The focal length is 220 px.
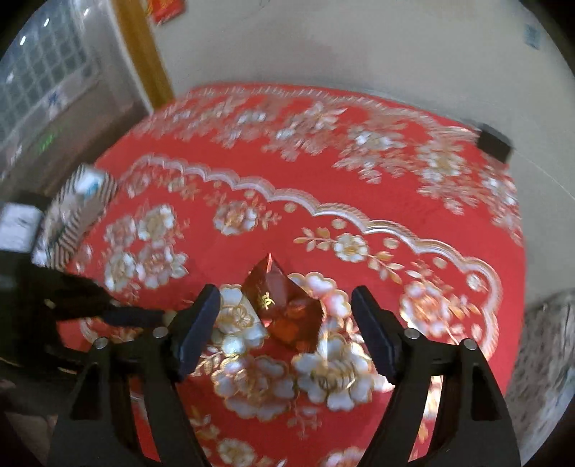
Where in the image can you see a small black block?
(495, 143)

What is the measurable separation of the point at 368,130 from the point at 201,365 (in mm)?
350

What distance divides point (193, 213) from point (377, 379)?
243 millimetres

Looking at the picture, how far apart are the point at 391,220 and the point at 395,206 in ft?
0.06

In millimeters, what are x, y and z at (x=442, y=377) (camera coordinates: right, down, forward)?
(122, 110, 112)

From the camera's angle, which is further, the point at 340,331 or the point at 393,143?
the point at 393,143

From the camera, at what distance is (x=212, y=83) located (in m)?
0.54

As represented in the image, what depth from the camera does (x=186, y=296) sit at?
0.18m

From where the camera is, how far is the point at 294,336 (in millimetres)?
138

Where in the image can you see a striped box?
[81,208]

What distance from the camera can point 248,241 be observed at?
20.8cm

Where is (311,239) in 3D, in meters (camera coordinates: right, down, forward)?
(0.024, 0.004, 0.198)

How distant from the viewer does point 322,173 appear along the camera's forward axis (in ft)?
0.80

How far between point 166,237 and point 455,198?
336 millimetres

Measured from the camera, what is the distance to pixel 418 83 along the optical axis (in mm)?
297

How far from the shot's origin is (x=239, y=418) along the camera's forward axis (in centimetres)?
12.2

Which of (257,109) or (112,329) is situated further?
(257,109)

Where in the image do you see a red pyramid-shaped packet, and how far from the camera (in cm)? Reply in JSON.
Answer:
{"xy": [284, 305], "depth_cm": 14.0}

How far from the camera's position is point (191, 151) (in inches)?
12.38
